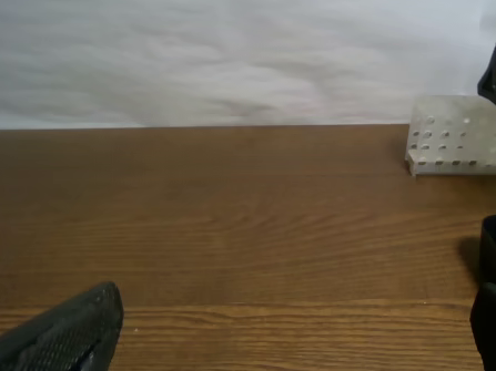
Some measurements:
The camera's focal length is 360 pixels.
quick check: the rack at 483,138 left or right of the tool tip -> Right.
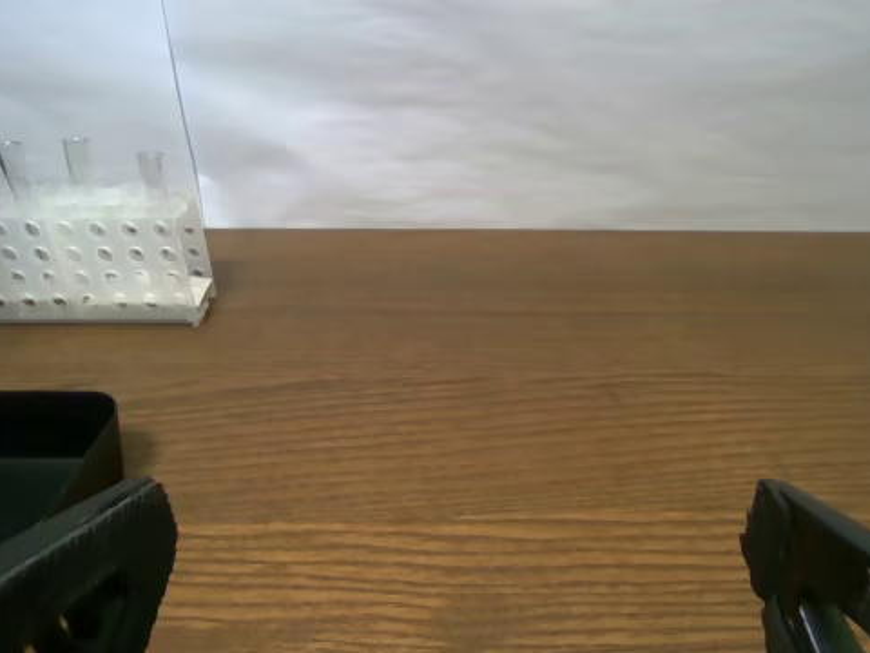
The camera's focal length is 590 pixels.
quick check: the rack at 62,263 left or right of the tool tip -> Left.
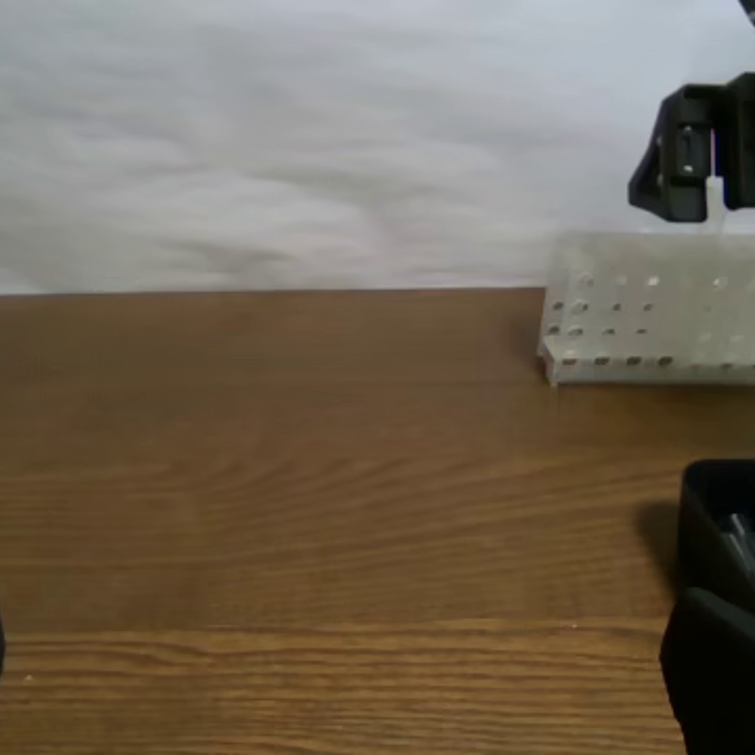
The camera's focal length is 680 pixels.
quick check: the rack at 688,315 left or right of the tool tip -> Right.
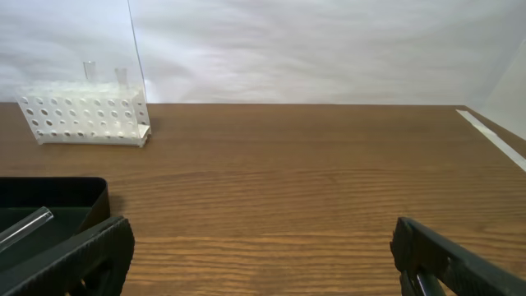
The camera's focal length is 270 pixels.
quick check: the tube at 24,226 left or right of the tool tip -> Left.
